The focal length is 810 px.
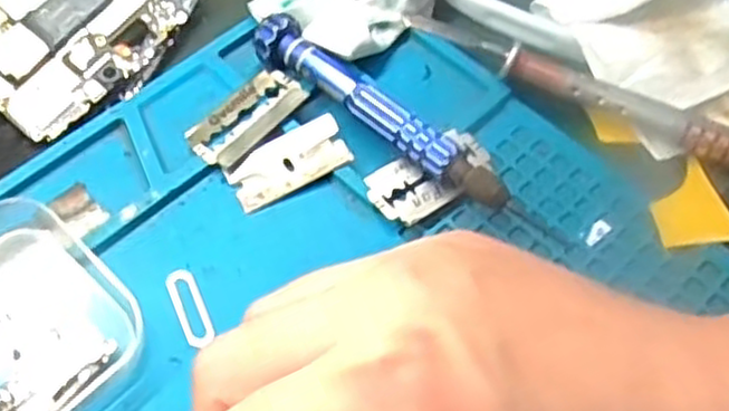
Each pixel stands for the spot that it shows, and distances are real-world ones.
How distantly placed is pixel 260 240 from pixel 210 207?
0.066 ft

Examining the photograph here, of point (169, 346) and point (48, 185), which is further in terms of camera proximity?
point (48, 185)

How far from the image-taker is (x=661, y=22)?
0.31m

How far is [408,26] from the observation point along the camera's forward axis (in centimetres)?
29.6

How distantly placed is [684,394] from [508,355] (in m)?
0.04

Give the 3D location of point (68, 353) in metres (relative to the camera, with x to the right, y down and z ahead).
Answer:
(-0.082, 0.041, 0.219)

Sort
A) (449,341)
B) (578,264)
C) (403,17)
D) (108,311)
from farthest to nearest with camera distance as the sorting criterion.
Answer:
1. (403,17)
2. (578,264)
3. (108,311)
4. (449,341)

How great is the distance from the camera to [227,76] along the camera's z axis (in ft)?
0.92

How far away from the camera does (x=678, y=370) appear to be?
166mm

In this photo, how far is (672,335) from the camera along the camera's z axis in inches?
6.94

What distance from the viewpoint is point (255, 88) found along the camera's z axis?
0.28 m

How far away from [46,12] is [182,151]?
0.232 feet

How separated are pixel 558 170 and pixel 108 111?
151mm

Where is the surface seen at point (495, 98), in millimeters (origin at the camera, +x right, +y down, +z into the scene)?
(45, -37, 283)

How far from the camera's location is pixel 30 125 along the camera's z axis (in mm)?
263

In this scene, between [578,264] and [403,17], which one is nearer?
[578,264]

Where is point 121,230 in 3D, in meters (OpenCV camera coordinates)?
(-0.075, 0.008, 0.245)

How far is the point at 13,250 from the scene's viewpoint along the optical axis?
0.783 ft

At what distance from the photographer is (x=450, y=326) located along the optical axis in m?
0.16

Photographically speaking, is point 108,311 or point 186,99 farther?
point 186,99

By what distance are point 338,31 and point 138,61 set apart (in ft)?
0.23

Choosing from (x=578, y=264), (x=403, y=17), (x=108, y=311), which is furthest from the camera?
(x=403, y=17)
